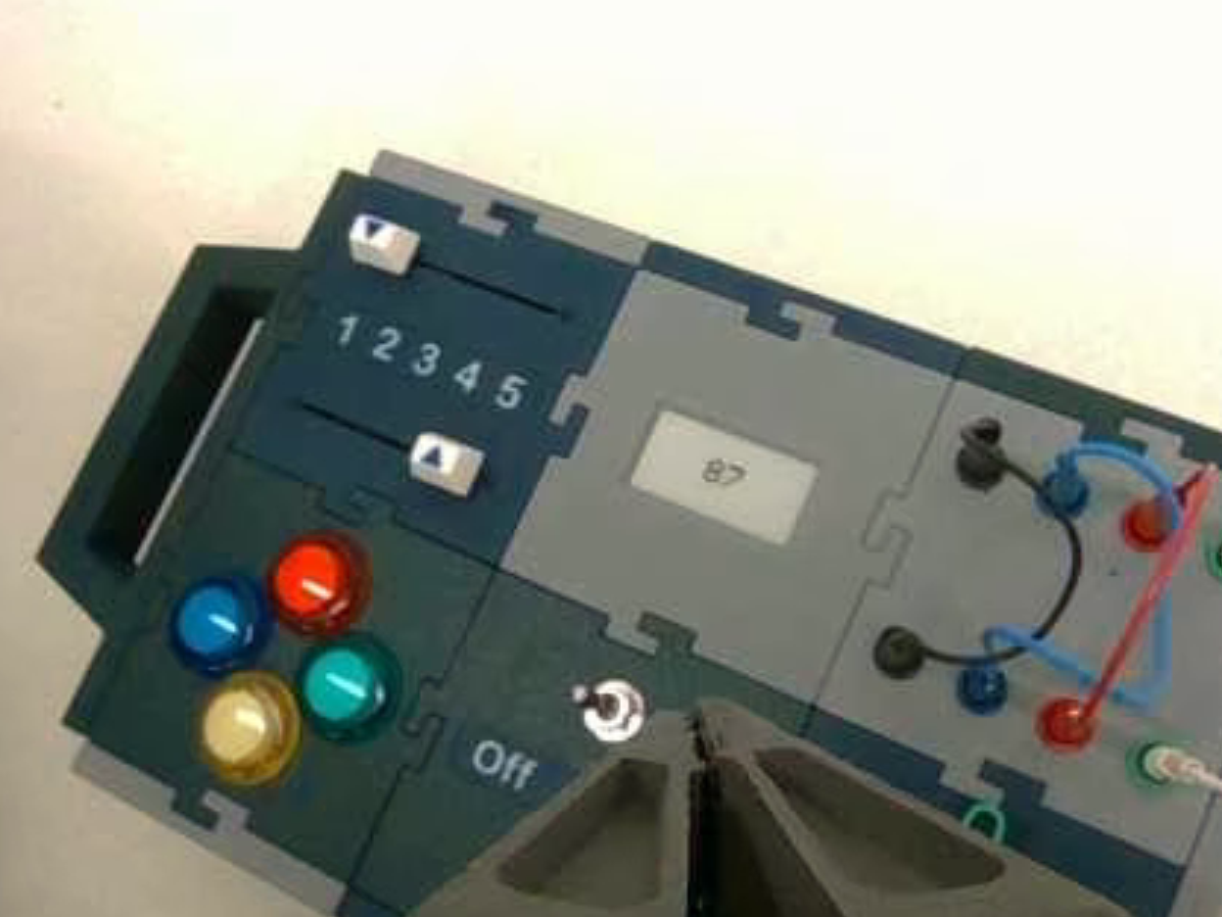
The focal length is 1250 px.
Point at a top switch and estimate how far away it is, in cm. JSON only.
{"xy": [386, 242], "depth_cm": 38.8}
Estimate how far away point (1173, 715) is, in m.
0.319
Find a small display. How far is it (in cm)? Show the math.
Pixel: (712, 471)
Edge pixels: (647, 444), (799, 507)
Apparent size = √((799 - 647)² + (507 - 444)²) = 165 px
Physical size ≈ 4.8 cm
Distance from the camera = focal length × physical size / apparent size = 1250 × 4.8 / 165 = 36.4 cm
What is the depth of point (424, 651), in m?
0.369
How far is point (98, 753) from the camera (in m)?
0.384
